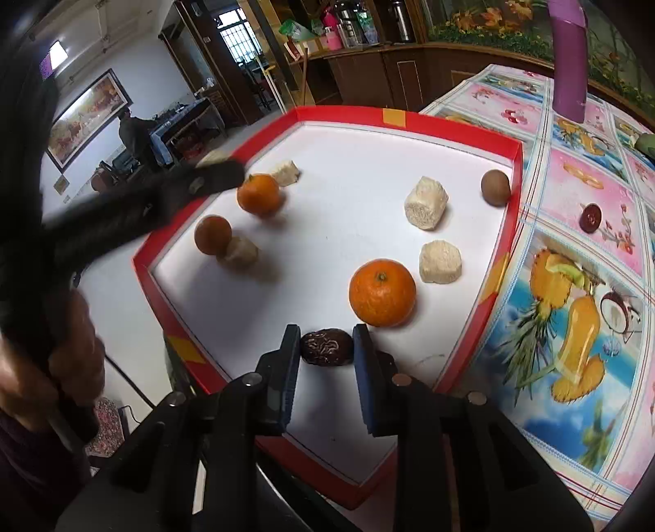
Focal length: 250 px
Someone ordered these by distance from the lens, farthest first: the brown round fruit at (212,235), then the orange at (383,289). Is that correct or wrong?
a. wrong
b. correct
b

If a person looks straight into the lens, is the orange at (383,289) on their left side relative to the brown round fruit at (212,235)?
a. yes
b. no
a

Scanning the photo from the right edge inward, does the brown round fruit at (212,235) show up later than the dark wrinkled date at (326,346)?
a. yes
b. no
a

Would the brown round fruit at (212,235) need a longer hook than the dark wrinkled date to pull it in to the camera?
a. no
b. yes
b

